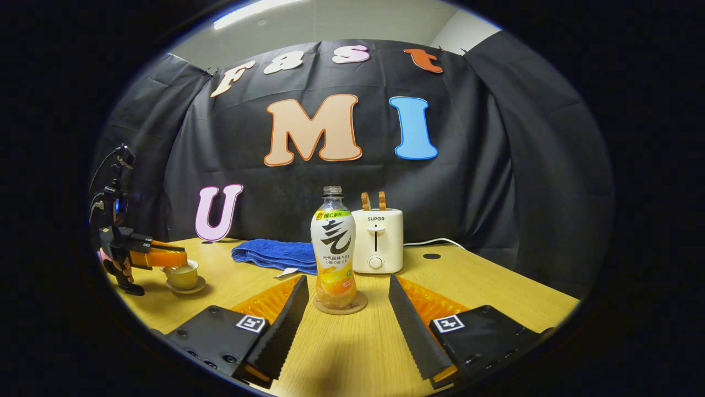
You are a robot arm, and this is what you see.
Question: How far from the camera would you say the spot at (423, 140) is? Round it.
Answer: Close to 60cm.

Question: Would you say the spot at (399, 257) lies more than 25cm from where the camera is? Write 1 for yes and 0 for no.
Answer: 1

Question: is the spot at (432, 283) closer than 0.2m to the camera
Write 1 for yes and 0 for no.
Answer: 0

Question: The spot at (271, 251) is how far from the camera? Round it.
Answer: 46cm.

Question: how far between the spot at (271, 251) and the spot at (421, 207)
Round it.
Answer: About 52cm apart.

